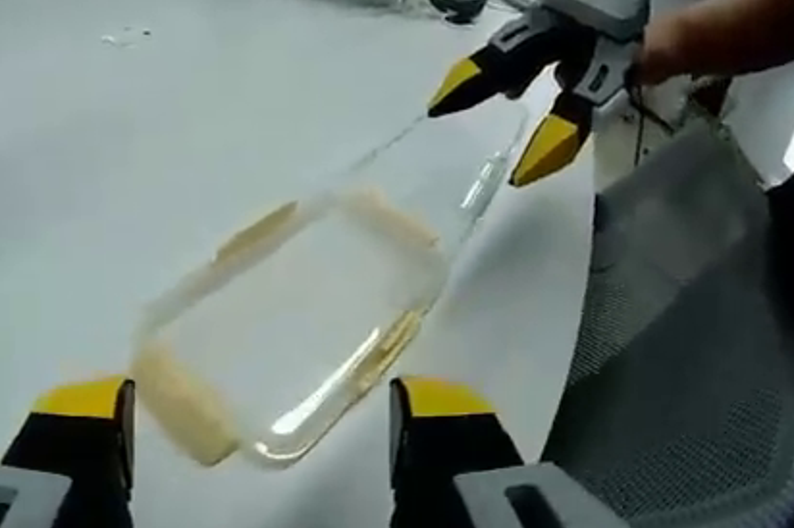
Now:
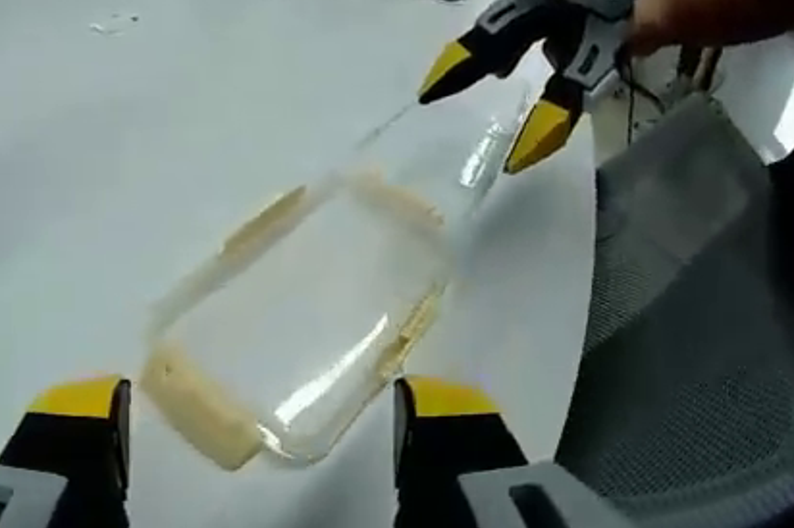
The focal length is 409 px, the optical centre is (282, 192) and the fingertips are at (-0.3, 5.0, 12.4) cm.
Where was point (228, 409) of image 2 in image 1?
[214, 409]
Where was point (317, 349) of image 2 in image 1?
[304, 358]
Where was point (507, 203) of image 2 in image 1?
[504, 225]
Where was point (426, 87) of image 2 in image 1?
[437, 100]
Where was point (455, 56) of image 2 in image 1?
[466, 72]
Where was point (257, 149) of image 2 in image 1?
[256, 165]
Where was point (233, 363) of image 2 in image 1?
[221, 366]
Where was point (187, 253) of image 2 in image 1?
[183, 259]
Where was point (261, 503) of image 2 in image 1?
[240, 500]
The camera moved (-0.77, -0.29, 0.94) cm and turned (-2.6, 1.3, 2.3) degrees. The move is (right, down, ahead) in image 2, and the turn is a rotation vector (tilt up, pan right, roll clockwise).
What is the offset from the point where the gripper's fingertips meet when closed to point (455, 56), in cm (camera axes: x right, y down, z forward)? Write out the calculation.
In image 1: (466, 72)
Lens distortion: too large to triangulate
Estimated depth ≈ 24.6 cm
Right of the camera ≈ 11.7 cm
Down from the camera ≈ -9.1 cm
From the fingertips = (right, down, depth) - fingertips = (11.7, -9.1, 24.6) - (-0.3, 5.0, 12.4) = (12.0, -14.1, 12.2) cm
Would the fingertips close on that exact spot? no
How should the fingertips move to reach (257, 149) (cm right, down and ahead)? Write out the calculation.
In image 1: (256, 165)
Lens distortion: too large to triangulate
Estimated depth ≈ 30.7 cm
Right of the camera = (x - centre x) * depth / focal length = (257 - 282) * 30.7 / 409 = -1.9 cm
Down from the camera = (y - centre y) * depth / focal length = (149 - 192) * 30.7 / 409 = -3.2 cm
From the fingertips = (right, down, depth) - fingertips = (-1.9, -3.2, 30.7) - (-0.3, 5.0, 12.4) = (-1.6, -8.2, 18.3) cm
Would the fingertips close on that exact spot? no
